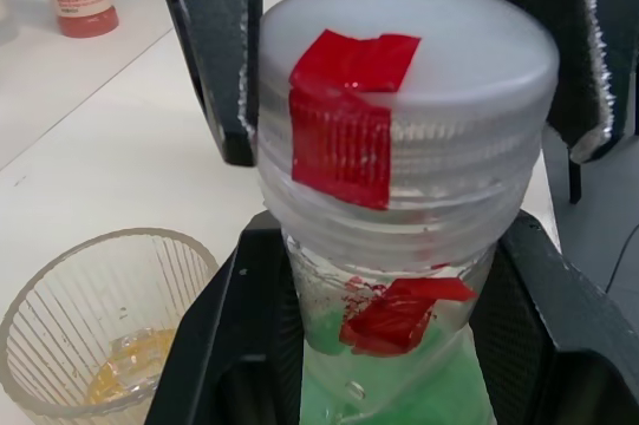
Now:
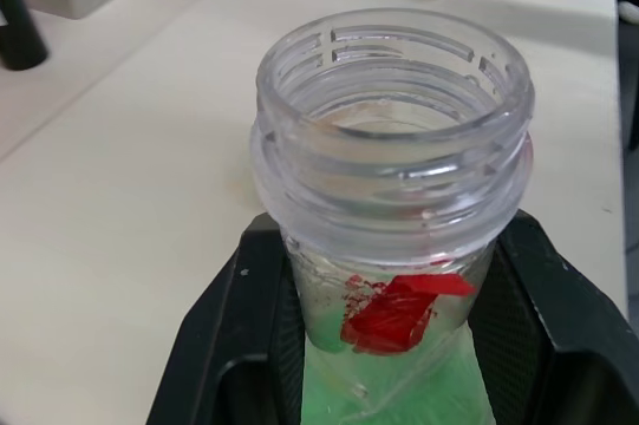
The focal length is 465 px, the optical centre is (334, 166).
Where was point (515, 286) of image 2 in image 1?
on the gripper
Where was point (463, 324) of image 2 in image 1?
on the gripper
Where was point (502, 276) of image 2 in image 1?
on the gripper
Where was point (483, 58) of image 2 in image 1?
moved
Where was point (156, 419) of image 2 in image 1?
on the gripper
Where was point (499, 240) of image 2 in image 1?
on the gripper
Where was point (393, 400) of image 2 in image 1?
moved
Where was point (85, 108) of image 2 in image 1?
out of view
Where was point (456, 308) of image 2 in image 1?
on the gripper
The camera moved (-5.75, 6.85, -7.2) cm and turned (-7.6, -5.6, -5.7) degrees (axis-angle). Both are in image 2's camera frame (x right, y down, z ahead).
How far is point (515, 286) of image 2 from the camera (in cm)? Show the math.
Same point in image 1: it moves with the camera, so can't triangulate
Depth by eye ≈ 6.4 cm
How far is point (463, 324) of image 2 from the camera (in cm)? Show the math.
Same point in image 1: it moves with the camera, so can't triangulate
Depth by eye ≈ 7.7 cm
